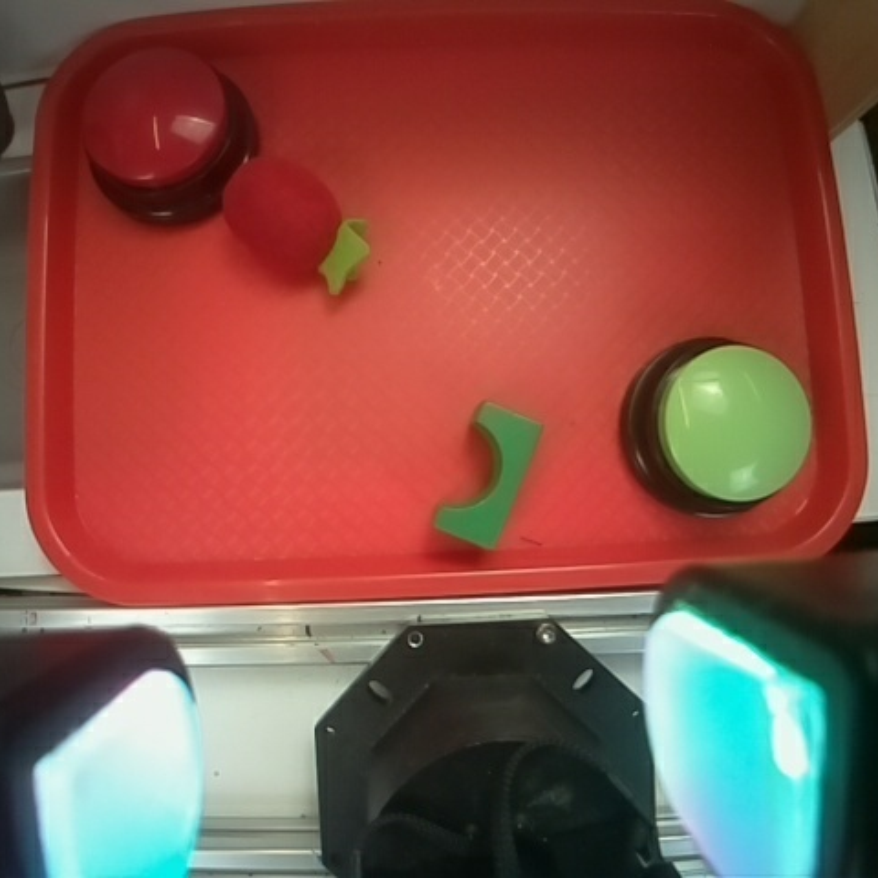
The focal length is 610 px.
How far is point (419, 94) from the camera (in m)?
0.315
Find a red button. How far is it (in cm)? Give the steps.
Position in the image: (150, 123)
Opposite edges: (118, 206), (204, 63)
Apparent size = sqrt((204 - 118)**2 + (206 - 63)**2) = 167 px
Physical size ~ 8.2 cm
Depth = focal length * physical size / apparent size = 610 * 8.2 / 167 = 30.0 cm
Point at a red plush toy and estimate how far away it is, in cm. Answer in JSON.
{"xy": [280, 213], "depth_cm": 27.3}
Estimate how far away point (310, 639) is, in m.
0.296
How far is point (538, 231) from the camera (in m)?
0.312
